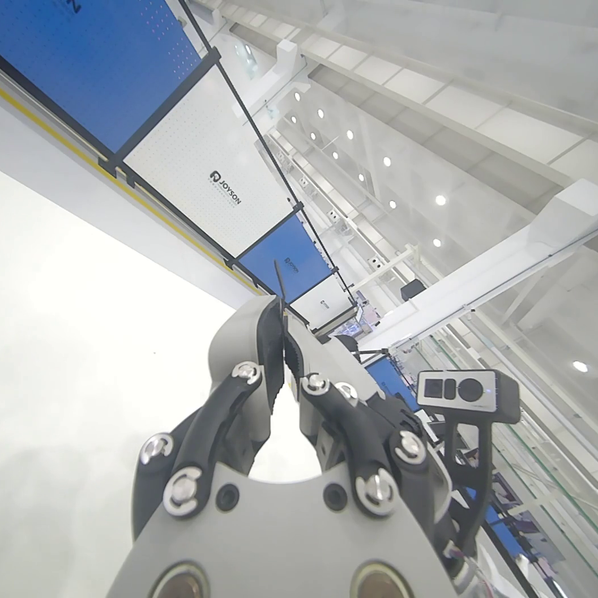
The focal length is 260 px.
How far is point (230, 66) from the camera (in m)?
5.196
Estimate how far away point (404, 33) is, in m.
3.275
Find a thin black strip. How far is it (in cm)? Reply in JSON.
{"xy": [214, 55], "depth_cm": 150.0}
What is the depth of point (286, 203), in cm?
244.5
